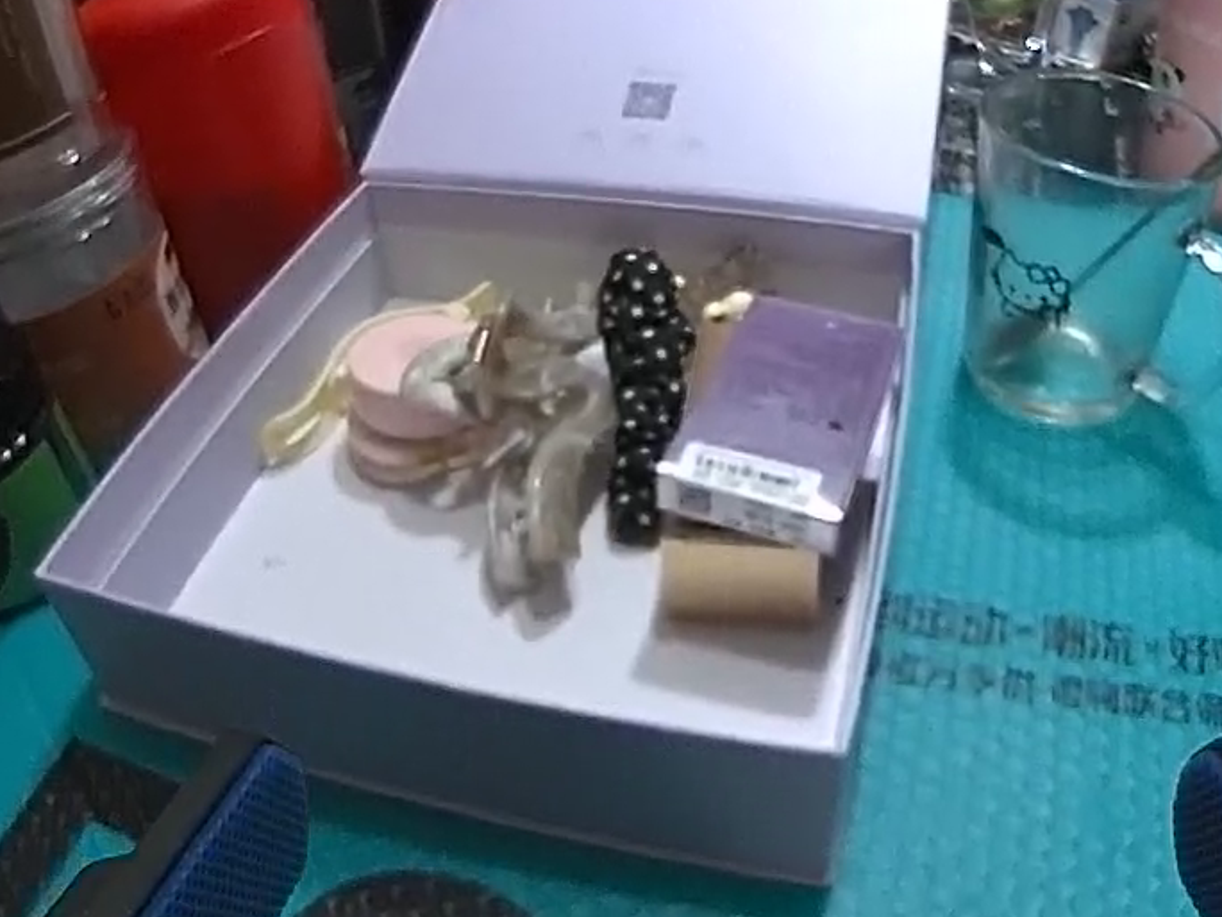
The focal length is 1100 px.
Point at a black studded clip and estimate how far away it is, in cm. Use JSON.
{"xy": [642, 383], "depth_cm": 34.8}
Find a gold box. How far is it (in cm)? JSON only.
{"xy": [749, 583], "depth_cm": 30.1}
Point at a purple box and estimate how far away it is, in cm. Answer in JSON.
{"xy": [788, 410], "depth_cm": 30.6}
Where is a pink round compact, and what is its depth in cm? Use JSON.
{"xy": [404, 383], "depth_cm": 34.0}
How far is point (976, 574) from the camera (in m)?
0.335
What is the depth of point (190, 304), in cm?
38.1
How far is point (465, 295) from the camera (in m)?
0.438
